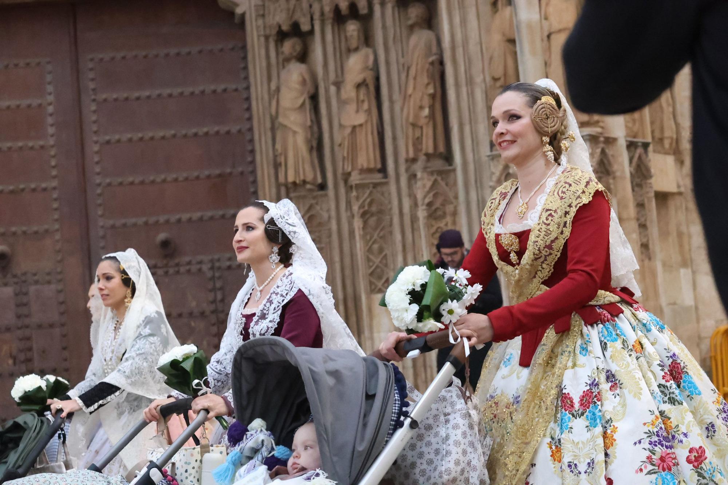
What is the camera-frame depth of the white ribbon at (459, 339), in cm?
536.1
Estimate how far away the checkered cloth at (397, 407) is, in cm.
546.6
